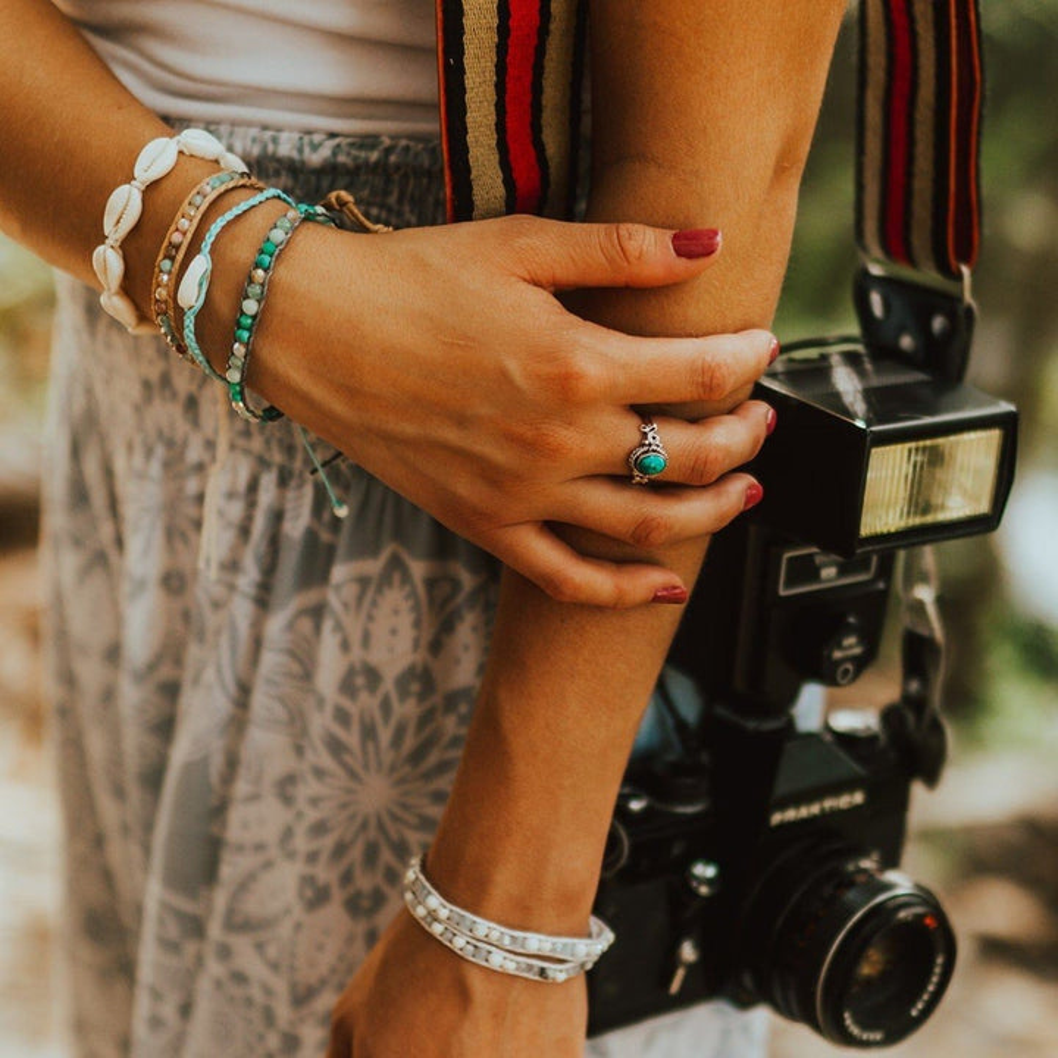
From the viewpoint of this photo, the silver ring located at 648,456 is 0.562 meters away.
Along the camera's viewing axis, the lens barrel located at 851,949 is 0.679 meters out.
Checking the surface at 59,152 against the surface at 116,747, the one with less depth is the surface at 59,152.
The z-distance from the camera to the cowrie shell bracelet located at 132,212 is 0.595 meters.
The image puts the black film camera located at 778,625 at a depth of 0.664 meters.
